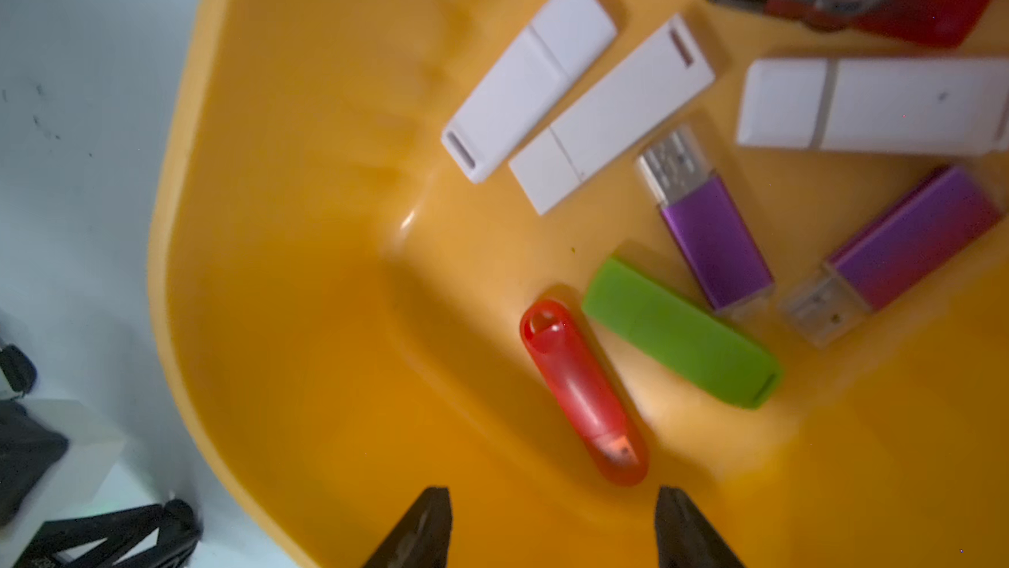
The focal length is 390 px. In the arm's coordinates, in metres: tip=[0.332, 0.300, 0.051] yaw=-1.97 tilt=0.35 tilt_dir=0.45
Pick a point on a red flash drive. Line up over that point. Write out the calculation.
Red flash drive: pixel (581, 388)
Where the gripper would land: (572, 426)
Offset right in the image ≈ 0.003 m
Offset up in the image ≈ 0.014 m
Image right, in the arm's axes = (cos(yaw), sin(yaw)) = (cos(-1.97), sin(-1.97)) = (-0.389, -0.921)
Image up, in the arm's axes = (-sin(yaw), cos(yaw)) = (0.921, -0.389)
Move = offset right × image right + offset up × image up = 0.003 × (-0.389, -0.921) + 0.014 × (0.921, -0.389) = (0.012, -0.008) m
Goal = tip + move = (0.332, 0.300) + (0.012, -0.008) = (0.344, 0.292) m
Length of the move = √(0.012² + (-0.008)²) = 0.014 m
Lined up to begin with (within 0.02 m)? 0.014 < 0.02, so yes
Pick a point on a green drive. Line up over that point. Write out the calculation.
Green drive: pixel (683, 335)
Where the gripper would land: (572, 426)
Offset right in the image ≈ 0.032 m
Offset up in the image ≈ 0.034 m
Image right, in the arm's axes = (cos(yaw), sin(yaw)) = (cos(-1.97), sin(-1.97)) = (-0.389, -0.921)
Image up, in the arm's axes = (-sin(yaw), cos(yaw)) = (0.921, -0.389)
Move = offset right × image right + offset up × image up = 0.032 × (-0.389, -0.921) + 0.034 × (0.921, -0.389) = (0.019, -0.043) m
Goal = tip + move = (0.332, 0.300) + (0.019, -0.043) = (0.351, 0.257) m
Length of the move = √(0.019² + (-0.043)²) = 0.047 m
Lined up to begin with (within 0.02 m)? 0.047 ≥ 0.02, so no
